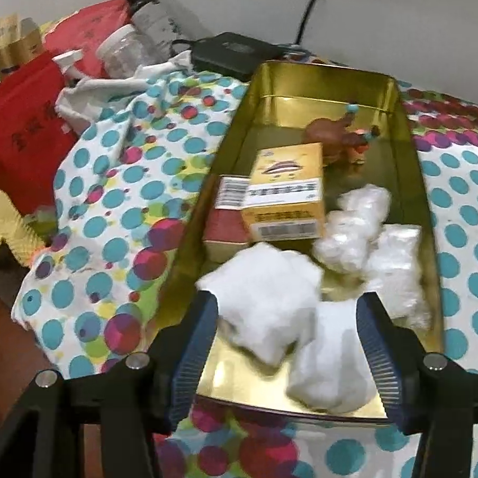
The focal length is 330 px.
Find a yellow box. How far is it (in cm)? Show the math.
Pixel: (283, 204)
Edges: (246, 194), (323, 190)
Size in the image = sqrt((323 - 246)**2 + (194 - 190)**2) = 77 px
Actual size ~ 5.0 cm
Depth = focal length * actual size / size in the image = 330 * 5.0 / 77 = 21.4 cm
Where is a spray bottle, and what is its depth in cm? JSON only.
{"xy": [151, 20], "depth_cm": 41.7}
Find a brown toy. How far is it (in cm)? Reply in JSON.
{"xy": [336, 142], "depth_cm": 27.4}
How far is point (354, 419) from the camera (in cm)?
12.5
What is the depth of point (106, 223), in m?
0.258
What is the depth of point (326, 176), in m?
0.296
